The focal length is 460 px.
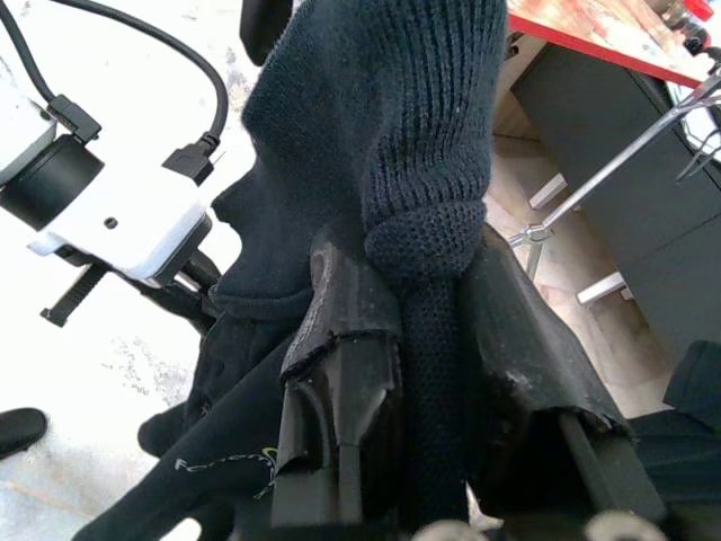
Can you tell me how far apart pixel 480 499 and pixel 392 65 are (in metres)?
0.064

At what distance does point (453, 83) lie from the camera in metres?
0.066

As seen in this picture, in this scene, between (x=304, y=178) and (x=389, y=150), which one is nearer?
(x=389, y=150)

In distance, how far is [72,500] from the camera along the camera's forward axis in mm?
726

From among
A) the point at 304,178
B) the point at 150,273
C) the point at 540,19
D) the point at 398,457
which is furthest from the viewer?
the point at 540,19

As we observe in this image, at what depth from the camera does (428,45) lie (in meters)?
0.064

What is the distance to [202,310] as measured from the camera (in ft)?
0.875

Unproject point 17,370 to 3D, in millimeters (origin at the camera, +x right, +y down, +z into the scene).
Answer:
(-599, 180, 788)

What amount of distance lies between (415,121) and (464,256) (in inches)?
0.84

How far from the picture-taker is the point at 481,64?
0.066 meters

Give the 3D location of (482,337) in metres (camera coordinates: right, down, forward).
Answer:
(0.016, 0.009, 0.059)

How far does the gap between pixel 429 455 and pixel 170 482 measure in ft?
0.479

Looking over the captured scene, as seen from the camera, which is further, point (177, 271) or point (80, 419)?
point (80, 419)

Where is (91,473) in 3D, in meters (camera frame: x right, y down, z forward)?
(-0.448, 0.343, 0.751)

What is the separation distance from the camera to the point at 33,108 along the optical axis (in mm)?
207

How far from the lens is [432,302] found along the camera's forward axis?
67 millimetres

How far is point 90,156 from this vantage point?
217 mm

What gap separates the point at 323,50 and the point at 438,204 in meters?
0.042

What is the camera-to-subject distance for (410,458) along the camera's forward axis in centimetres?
6.4

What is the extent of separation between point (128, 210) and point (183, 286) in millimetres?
67

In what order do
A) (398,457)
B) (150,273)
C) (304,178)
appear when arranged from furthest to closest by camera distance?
1. (150,273)
2. (304,178)
3. (398,457)

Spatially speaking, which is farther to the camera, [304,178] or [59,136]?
[59,136]

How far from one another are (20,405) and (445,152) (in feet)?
3.098
